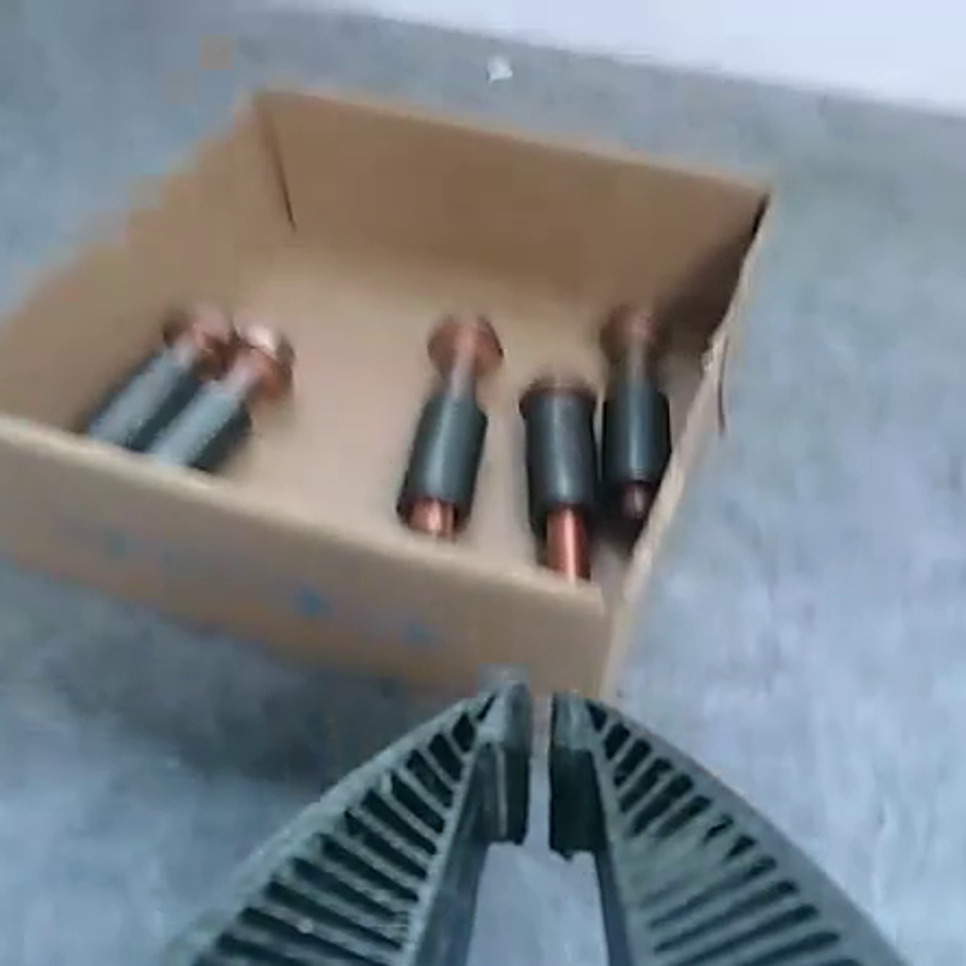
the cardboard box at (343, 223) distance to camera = 31.6 centimetres
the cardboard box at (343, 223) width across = 15.9 centimetres
